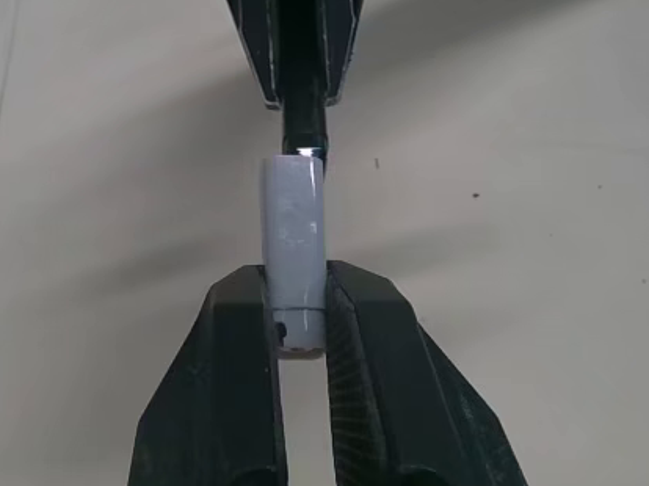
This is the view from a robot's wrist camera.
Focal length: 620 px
Q: I'd like the distance from the camera to the grey cap.
A: Approx. 9.4 centimeters
Q: Length of the grey cap (longest side)?
A: Approx. 3.2 centimeters
